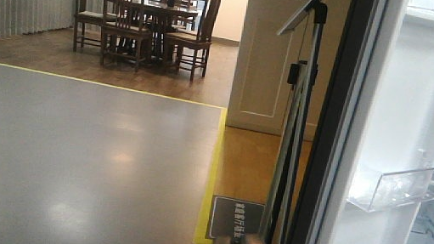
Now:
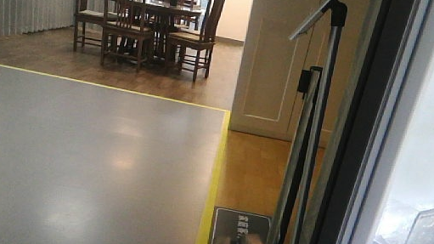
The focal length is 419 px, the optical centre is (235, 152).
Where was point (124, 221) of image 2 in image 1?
[128, 208]
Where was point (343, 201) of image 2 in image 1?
[321, 170]
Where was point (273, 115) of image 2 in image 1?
[268, 111]
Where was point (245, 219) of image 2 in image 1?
[242, 207]
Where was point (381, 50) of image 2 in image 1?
[349, 42]
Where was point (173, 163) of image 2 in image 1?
[173, 156]
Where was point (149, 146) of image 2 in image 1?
[150, 141]
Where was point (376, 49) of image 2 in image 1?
[346, 42]
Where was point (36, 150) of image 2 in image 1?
[42, 144]
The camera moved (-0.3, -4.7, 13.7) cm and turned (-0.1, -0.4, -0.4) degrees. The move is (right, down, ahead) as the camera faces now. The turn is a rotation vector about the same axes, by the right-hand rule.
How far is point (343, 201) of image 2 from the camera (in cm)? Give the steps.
Same point in image 1: (321, 170)
Lens distortion: small
Without the rotation = (321, 170) rotated by (0.1, 0.4, 0.4) degrees = (324, 170)
Shift in y = 170 - 201 = -31 px
Pixels from centre = 170 - 152 = 18 px
Depth = (focal length × move down - pixels from centre × move ahead) / shift = (419 × (-4.7) - 18 × 13.7) / (-31) = (-1969.3 - 246.6) / (-31) = -2215.9 / (-31) = 71.5 cm
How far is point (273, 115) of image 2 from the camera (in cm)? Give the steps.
Same point in image 1: (268, 111)
Lens distortion: small
Without the rotation = (268, 111) rotated by (0.1, 0.4, 0.4) degrees = (271, 110)
Shift in y = 110 - 115 = -5 px, too small to triangulate
Estimated depth ≈ 360.1 cm
